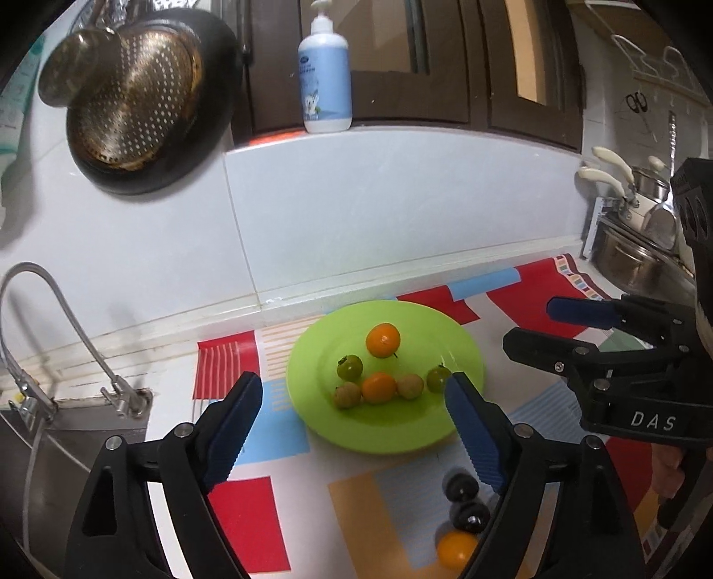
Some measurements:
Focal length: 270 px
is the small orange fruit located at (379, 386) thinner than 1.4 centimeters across nope
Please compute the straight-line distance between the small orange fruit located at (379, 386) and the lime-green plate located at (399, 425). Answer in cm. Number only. 4.2
